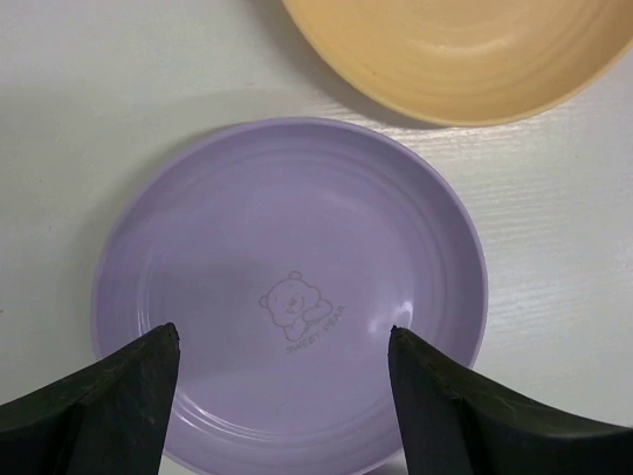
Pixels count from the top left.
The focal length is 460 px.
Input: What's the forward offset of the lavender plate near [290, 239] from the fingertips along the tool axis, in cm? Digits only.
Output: 8.7
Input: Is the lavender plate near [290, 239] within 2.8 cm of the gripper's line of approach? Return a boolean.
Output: False
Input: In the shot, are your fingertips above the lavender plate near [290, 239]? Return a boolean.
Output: False
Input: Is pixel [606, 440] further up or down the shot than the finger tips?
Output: Down
